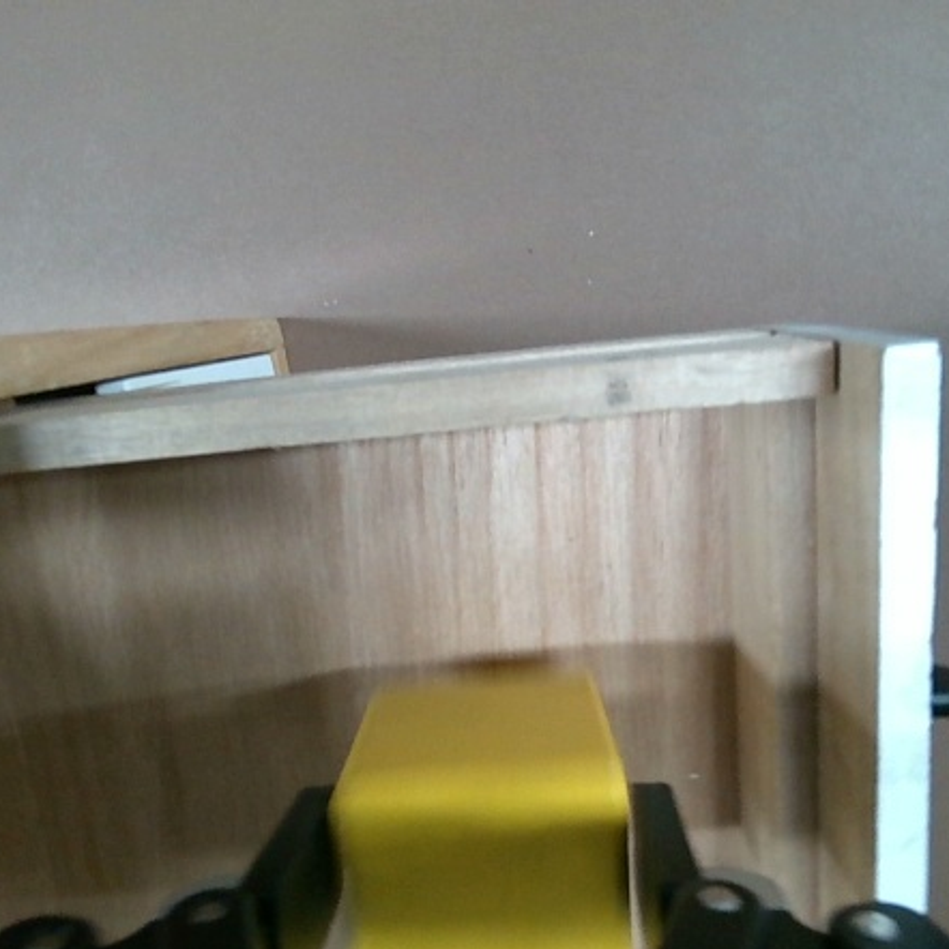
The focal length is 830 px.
The distance from the fingertips to the small bright yellow cube near 477,842 is 30 mm.
